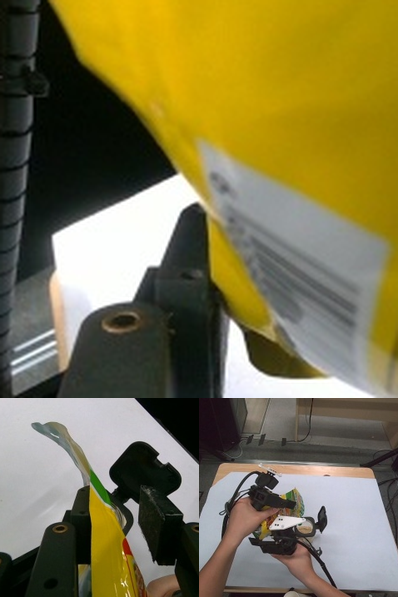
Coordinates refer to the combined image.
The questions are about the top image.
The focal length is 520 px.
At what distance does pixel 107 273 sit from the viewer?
0.336 metres

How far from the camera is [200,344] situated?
8.9cm

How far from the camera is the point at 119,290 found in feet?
1.047

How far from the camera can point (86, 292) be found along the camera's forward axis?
12.98 inches

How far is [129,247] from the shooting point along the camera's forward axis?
1.139 ft

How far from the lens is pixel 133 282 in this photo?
32.0 centimetres
